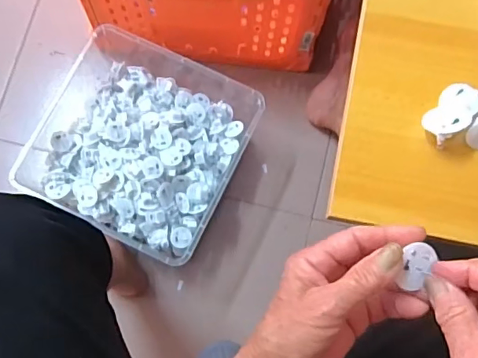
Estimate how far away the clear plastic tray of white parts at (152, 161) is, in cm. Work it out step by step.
Endpoints: (53, 99), (227, 187)
Actual size ≈ 32.6 cm
Size in the image = sqrt((227 - 53)^2 + (187 - 99)^2) = 195 px
Focal length ≈ 500 px
Depth = focal length * actual size / size in the image = 500 * 32.6 / 195 = 83.6 cm
